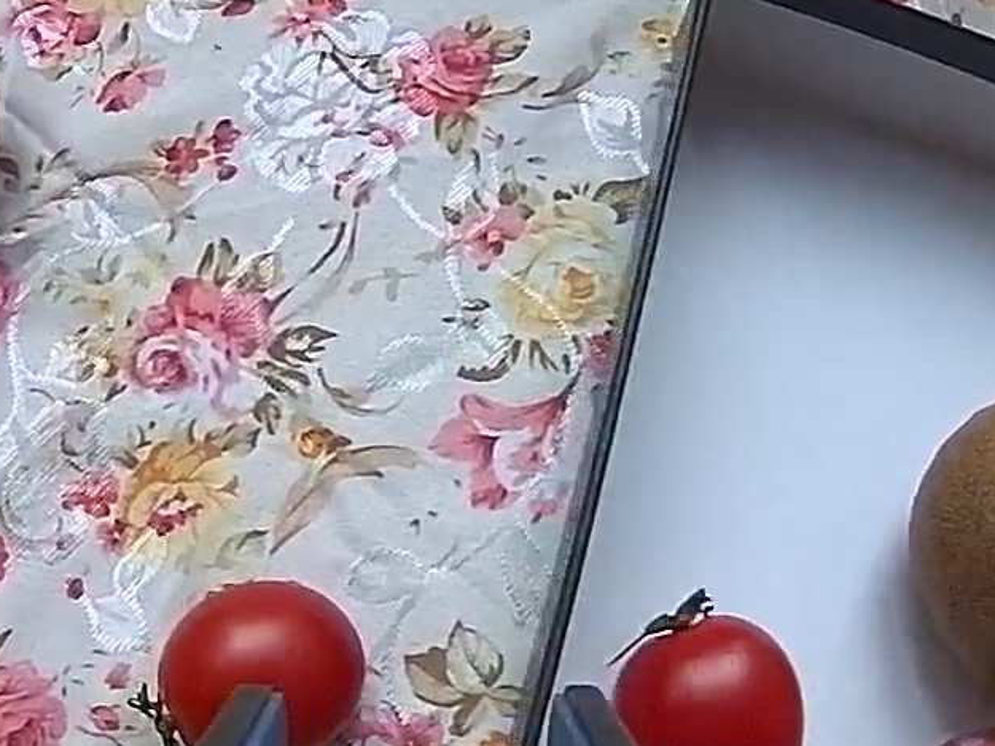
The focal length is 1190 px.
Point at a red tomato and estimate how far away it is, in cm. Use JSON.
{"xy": [257, 633], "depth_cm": 19.2}
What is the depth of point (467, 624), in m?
0.22
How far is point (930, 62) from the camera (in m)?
0.22
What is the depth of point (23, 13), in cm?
24.7
